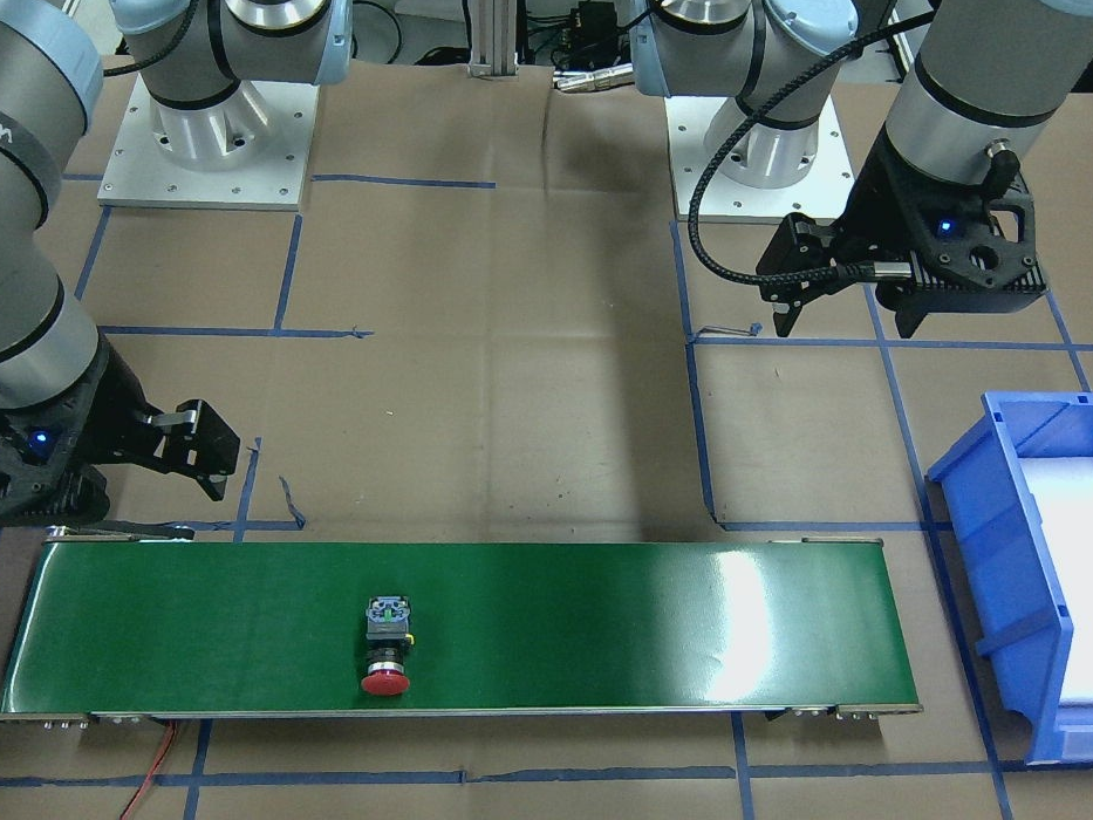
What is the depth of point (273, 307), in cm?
98.2
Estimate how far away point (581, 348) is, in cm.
97.6
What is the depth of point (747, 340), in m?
0.987
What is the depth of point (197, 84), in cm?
96.8
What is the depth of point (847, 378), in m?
0.971
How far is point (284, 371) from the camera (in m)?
0.937
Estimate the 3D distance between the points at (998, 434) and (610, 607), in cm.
41.3
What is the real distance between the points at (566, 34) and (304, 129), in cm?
138.6
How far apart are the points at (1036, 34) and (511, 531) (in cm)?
62.8
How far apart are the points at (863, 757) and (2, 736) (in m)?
0.780
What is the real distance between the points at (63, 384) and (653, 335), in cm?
66.7
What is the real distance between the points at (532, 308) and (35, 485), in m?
0.633
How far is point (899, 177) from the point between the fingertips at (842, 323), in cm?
16.5
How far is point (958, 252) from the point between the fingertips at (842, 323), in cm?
17.5
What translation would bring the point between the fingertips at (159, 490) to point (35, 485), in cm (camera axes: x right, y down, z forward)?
1.8, -2.1, -17.8
